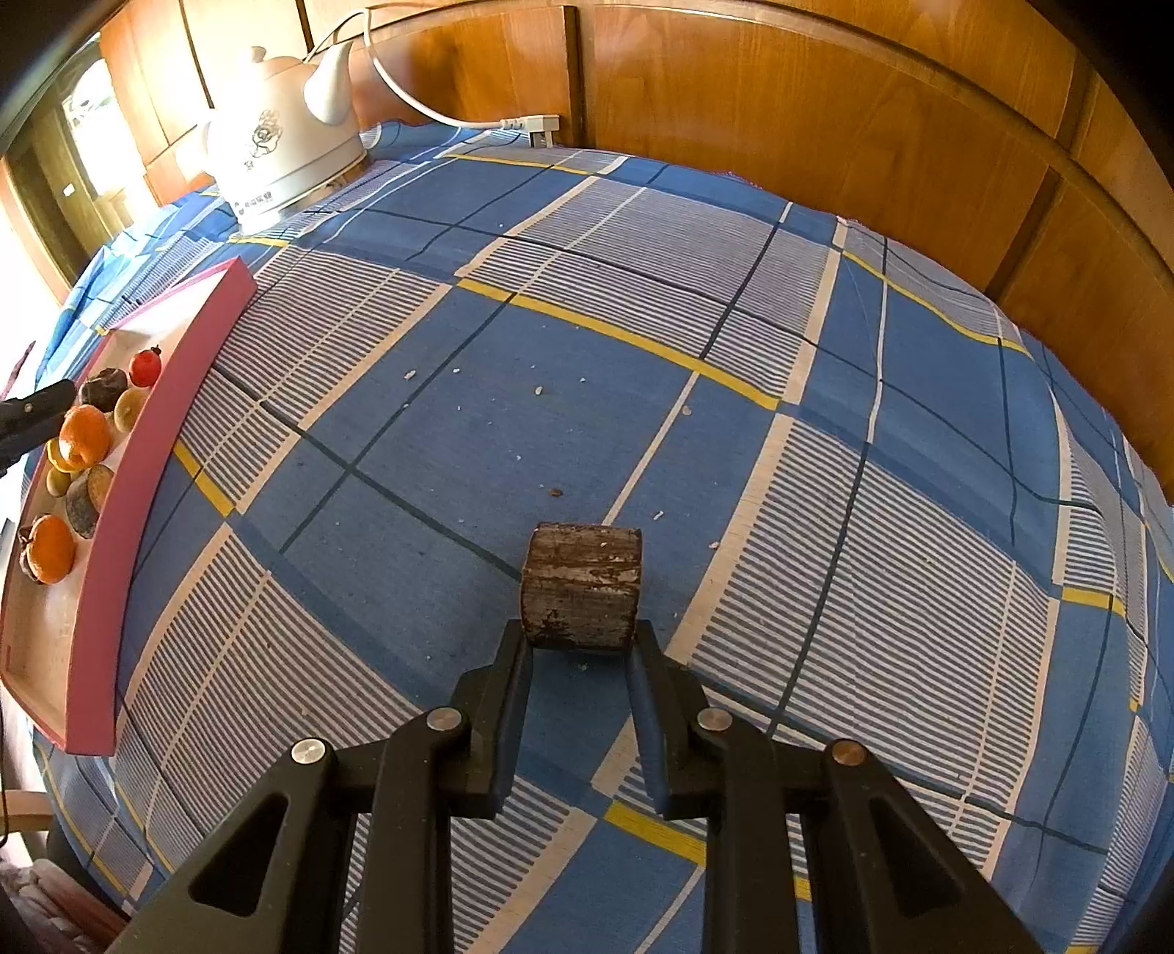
Query: What's the actual width across the brown cut chunk at pixel x=582, y=583 (inches)? Roughly is fine. Answer in JSON.
Result: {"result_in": 1}
Query: Quick check: how far is the brown cut chunk at pixel x=582, y=583 from the blue plaid cloth at pixel x=660, y=366 (inches)? Roughly is fine. Answer in JSON.
Result: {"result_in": 4}
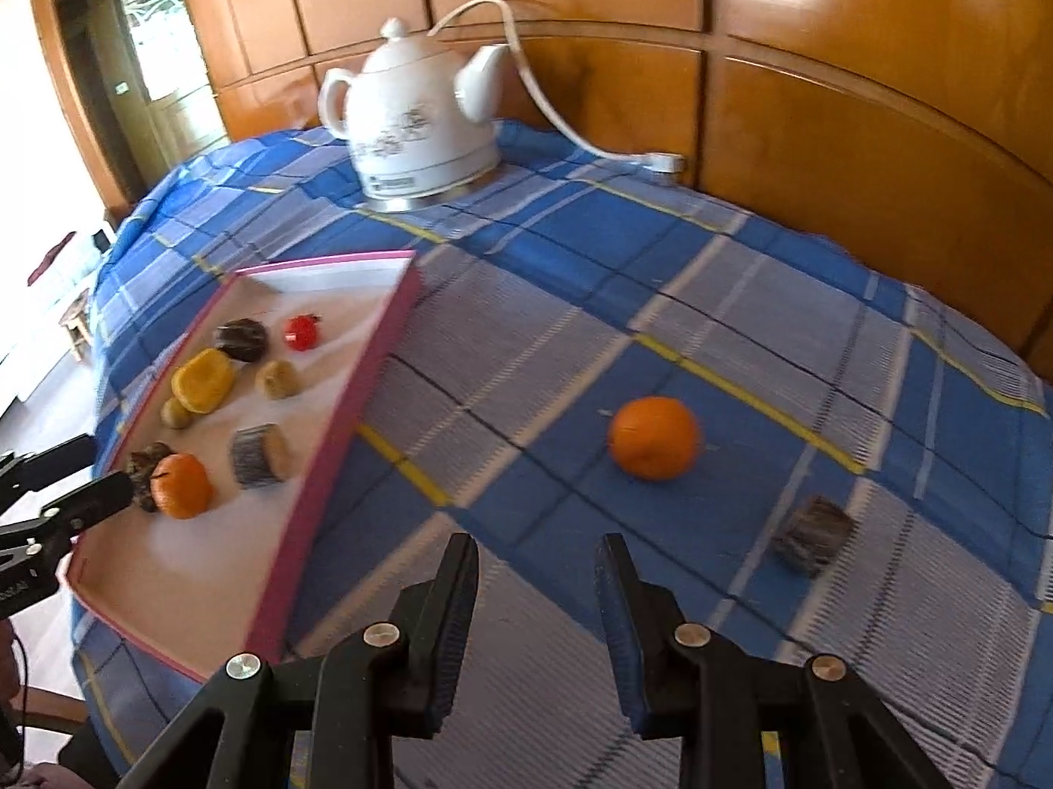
Query: What's the actual width across the loose orange at pixel x=652, y=439 (inches)? Roughly is fine. Answer in JSON.
Result: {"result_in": 2}
Query: Quick check: how far is the loose orange at pixel x=652, y=439 from the dark cut stub at pixel x=811, y=534 (inches)? Roughly is fine. Answer in JSON.
Result: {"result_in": 3}
